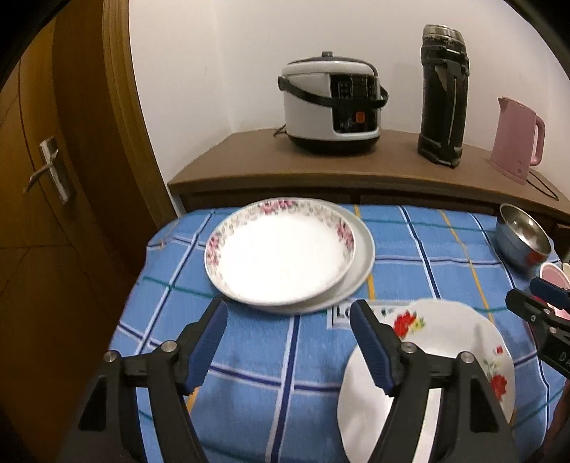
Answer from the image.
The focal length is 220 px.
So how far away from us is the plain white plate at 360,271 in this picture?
approximately 0.240 metres
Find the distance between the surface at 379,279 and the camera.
approximately 0.232 metres
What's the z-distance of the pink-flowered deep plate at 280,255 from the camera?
approximately 0.270 metres
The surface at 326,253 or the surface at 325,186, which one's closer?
the surface at 326,253
